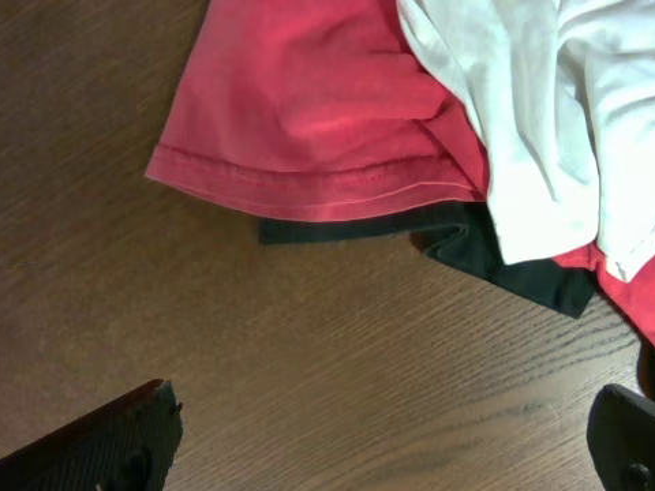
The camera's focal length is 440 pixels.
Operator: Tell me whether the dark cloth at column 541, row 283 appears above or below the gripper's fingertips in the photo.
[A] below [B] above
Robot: B
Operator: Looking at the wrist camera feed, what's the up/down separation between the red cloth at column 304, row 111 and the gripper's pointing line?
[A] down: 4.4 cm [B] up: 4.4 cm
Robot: B
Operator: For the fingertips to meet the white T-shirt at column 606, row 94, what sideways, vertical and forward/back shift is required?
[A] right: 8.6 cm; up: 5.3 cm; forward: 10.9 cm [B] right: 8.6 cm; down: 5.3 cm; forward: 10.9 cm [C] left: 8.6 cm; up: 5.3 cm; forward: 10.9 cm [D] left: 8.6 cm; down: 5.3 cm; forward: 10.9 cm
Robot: A
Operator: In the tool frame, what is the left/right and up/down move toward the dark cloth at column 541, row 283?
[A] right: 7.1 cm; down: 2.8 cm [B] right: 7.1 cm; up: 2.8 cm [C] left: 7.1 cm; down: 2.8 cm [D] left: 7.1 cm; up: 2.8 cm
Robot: A
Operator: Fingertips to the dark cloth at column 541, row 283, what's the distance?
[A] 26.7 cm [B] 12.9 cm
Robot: B
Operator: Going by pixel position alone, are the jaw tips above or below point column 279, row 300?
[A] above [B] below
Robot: B
